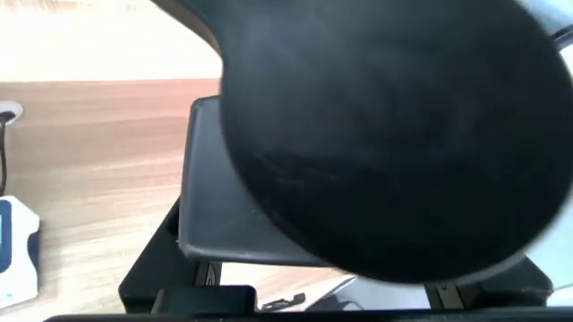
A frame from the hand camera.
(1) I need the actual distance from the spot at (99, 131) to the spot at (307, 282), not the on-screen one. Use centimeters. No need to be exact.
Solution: The real-world distance between the spot at (99, 131) and the spot at (307, 282) is approximately 43 centimeters.
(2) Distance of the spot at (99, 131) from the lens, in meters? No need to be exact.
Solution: Looking through the camera, the spot at (99, 131) is about 0.50 meters away.
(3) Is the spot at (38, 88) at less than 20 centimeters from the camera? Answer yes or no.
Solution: no
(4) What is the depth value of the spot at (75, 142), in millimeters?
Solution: Along the camera's viewing axis, the spot at (75, 142) is 479 millimeters out.
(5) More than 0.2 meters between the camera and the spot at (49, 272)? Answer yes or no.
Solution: yes
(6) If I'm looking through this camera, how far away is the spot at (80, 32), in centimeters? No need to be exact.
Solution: The distance between the lens and the spot at (80, 32) is 45 centimeters.
